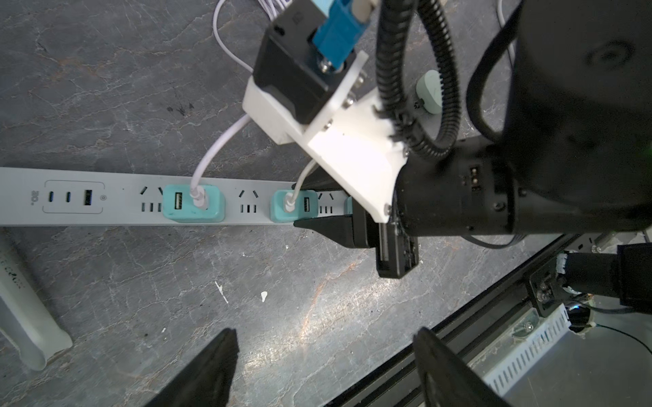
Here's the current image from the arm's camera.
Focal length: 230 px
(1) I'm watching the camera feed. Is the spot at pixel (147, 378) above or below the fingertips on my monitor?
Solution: In the image, the spot at pixel (147, 378) is below the fingertips.
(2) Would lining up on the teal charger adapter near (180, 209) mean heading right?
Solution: Nope.
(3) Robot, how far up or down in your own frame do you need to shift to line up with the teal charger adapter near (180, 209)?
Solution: Offset is 0.3 cm up.
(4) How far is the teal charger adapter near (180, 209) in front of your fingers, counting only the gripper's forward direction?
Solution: The teal charger adapter near (180, 209) is 9.9 cm ahead.
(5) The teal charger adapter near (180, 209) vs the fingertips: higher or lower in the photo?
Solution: The teal charger adapter near (180, 209) is higher in the photo.
